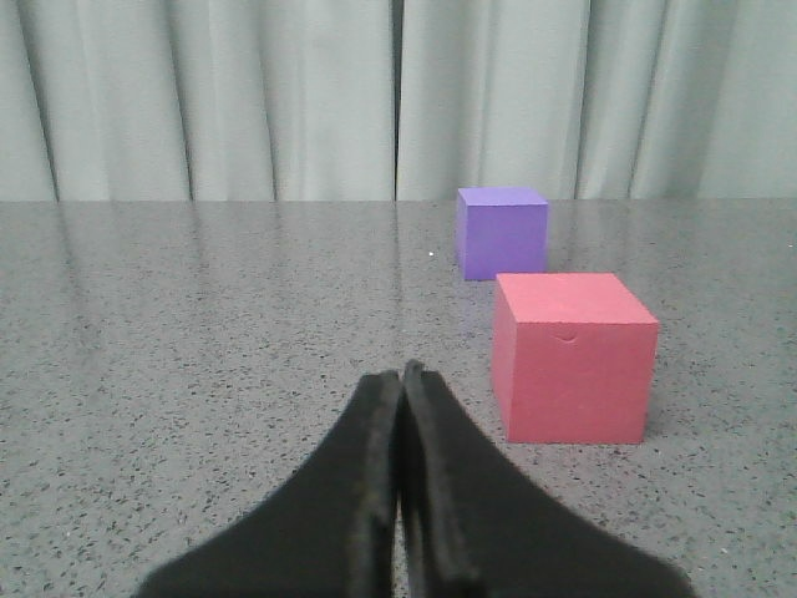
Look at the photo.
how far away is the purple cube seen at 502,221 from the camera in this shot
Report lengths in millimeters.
451 mm
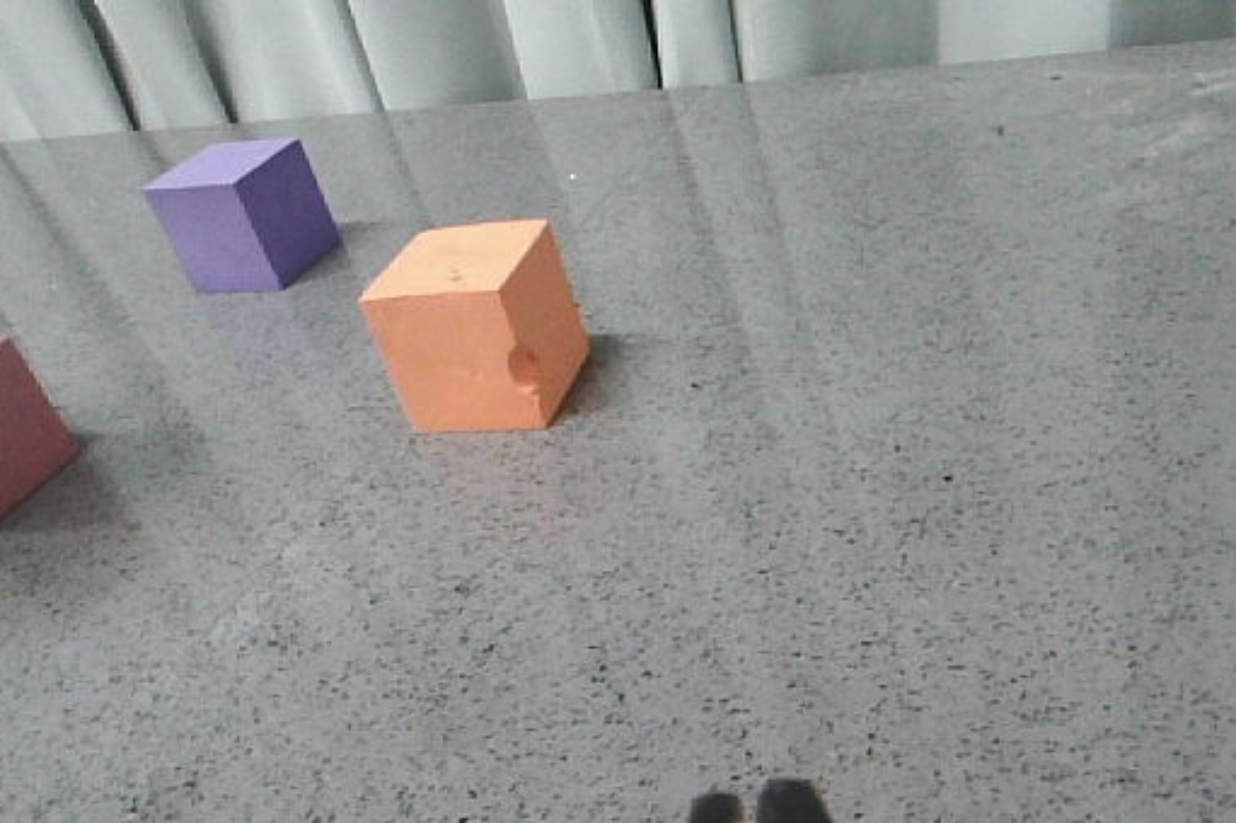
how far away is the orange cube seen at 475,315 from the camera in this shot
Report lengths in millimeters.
450 mm
